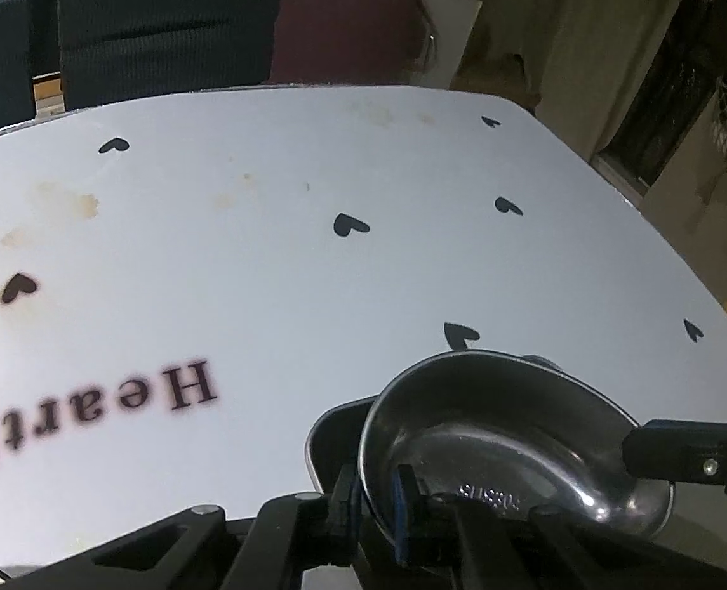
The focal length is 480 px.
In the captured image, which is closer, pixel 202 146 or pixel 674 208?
pixel 202 146

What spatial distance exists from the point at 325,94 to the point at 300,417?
388 millimetres

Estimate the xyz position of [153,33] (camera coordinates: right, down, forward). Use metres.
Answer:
(-0.348, -0.452, 0.658)

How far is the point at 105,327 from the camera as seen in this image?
245mm

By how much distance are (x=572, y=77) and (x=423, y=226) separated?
271.5 cm

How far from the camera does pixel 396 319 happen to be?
11.54 inches

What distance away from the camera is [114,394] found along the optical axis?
21.9 centimetres

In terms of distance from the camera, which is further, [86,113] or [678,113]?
[678,113]

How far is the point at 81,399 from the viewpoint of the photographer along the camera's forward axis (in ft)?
0.70

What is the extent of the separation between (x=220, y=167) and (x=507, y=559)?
0.36 meters

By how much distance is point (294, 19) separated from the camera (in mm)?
1545

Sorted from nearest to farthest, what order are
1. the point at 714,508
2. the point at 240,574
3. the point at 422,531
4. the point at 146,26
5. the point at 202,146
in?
the point at 240,574, the point at 422,531, the point at 714,508, the point at 202,146, the point at 146,26

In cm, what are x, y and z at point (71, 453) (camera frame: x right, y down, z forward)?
(-14.5, 7.2, 19.2)

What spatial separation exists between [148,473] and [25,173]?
0.30m

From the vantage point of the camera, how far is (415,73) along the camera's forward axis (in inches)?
87.87

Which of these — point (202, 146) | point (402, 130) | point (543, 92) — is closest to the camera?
point (202, 146)

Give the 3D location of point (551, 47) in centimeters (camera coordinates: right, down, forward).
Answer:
(112.2, -157.5, 249.6)

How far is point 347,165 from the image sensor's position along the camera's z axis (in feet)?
1.32

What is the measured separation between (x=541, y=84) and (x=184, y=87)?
2.56 metres

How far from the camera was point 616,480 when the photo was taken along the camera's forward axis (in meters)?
0.17

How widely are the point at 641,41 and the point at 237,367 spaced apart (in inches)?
107.36

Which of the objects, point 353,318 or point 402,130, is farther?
point 402,130

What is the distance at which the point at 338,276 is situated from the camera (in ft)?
1.01
